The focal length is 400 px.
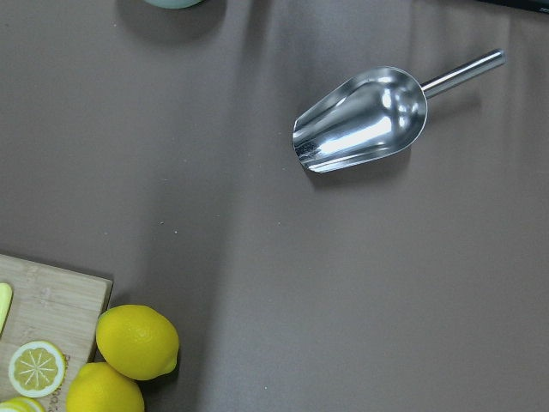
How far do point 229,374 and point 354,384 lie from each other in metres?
0.14

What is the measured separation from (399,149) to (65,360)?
42.0 centimetres

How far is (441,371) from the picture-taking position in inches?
17.21

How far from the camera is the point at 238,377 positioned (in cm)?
43.6

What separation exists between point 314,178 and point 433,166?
139 mm

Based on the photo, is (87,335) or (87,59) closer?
(87,335)

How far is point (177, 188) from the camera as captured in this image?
0.46 meters

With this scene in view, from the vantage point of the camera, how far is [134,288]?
1.461 ft

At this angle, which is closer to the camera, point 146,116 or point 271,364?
point 271,364

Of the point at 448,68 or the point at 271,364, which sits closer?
the point at 271,364

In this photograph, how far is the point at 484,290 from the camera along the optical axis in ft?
1.46

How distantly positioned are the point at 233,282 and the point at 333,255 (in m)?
0.12

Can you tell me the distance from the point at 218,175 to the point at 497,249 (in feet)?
1.08

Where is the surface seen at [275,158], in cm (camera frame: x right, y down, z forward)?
(0.0, -5.4, 46.1)

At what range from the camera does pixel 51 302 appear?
0.43 meters

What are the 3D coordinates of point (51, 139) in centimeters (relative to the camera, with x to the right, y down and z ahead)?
(-26.2, -7.6, 46.4)

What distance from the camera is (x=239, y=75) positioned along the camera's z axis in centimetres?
47.2

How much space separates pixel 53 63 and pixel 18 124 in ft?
0.28

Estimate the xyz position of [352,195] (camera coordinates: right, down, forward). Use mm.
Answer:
(88, -11, 457)

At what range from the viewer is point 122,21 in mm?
479

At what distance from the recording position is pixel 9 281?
429mm
